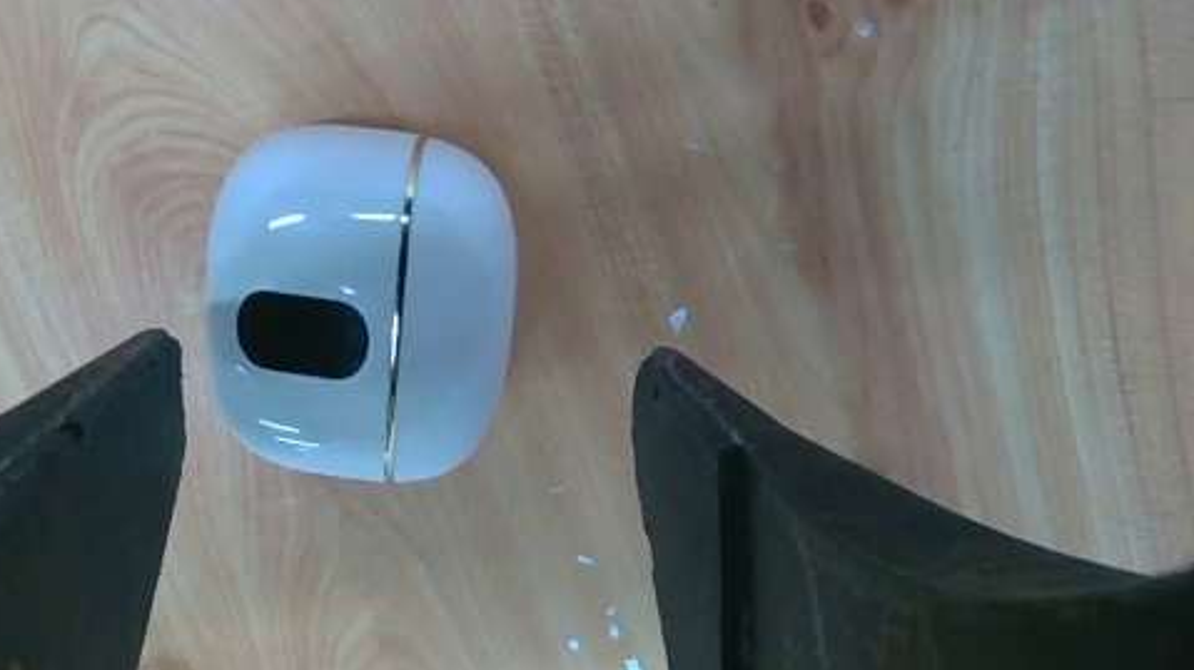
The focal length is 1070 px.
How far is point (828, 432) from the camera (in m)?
0.173
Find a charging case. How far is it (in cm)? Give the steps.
Position in the image: (360, 230)
Endpoints: (361, 128), (361, 479)
Size in pixels = 479 − 128 = 351 px
Physical size ≈ 4.3 cm
Depth = focal length × physical size ÷ size in pixels = 1070 × 4.3 ÷ 351 = 13.1 cm
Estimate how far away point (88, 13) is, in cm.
16.2
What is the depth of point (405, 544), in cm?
18.8
